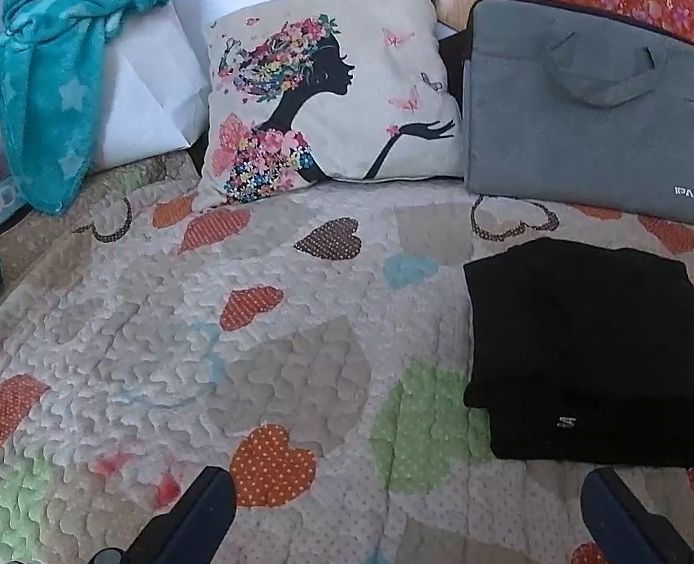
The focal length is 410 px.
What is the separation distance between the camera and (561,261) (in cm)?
25.2

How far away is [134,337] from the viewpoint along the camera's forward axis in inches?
13.35

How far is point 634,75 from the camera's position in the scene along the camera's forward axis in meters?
0.393

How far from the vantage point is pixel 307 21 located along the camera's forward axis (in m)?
0.490

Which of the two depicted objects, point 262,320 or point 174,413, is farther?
point 262,320

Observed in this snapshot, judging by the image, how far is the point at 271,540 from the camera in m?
0.173

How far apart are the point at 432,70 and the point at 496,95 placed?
0.298ft

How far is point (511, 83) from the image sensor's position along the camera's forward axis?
0.442 metres

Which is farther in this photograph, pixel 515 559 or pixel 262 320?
pixel 262 320

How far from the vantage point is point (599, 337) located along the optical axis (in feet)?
0.642

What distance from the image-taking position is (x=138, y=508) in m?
0.190

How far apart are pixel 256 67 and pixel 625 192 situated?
50.8 cm

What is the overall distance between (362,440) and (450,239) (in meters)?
0.244

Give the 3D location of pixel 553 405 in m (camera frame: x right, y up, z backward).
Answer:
(0.099, -0.057, -0.173)

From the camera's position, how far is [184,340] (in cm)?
32.7

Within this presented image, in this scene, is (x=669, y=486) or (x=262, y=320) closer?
(x=669, y=486)

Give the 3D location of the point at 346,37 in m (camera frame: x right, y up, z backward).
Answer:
(-0.013, 0.325, -0.476)

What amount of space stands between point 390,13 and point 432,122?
178 mm

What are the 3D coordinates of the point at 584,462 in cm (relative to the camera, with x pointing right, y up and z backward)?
(12.5, -9.3, -17.6)

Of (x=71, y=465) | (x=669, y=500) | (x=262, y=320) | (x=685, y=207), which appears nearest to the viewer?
(x=669, y=500)

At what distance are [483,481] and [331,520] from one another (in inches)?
3.19

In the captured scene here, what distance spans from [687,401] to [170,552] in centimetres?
22.2

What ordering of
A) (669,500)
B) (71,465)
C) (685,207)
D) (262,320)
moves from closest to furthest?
(669,500), (71,465), (262,320), (685,207)
